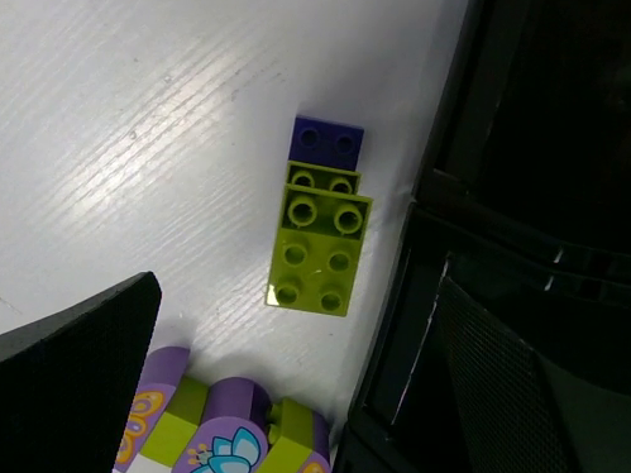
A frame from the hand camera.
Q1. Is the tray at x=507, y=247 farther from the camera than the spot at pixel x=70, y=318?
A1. yes

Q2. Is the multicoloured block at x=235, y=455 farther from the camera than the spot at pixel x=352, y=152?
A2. yes

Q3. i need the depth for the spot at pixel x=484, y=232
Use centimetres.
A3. 18.5

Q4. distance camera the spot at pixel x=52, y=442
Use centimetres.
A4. 9.1

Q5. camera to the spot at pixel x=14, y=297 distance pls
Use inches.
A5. 10.1

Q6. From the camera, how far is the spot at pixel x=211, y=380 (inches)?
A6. 10.9

